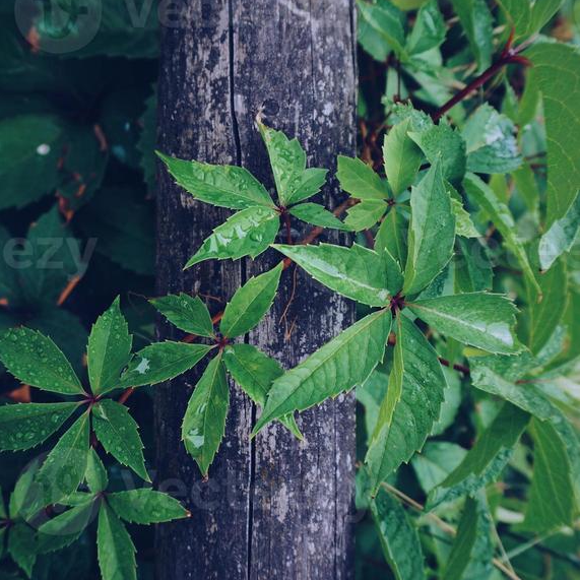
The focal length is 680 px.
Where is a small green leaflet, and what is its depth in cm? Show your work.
Location: (406, 403)
Edges: (376, 485), (421, 332)
Apparent span = sqrt((421 - 376)^2 + (485 - 332)^2) = 159 px
True span ≈ 7.0 cm
Distance from the camera = focal length * true span / apparent span = 680 * 7.0 / 159 = 29.9 cm
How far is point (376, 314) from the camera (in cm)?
30.2
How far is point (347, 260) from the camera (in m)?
0.296
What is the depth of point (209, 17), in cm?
35.6
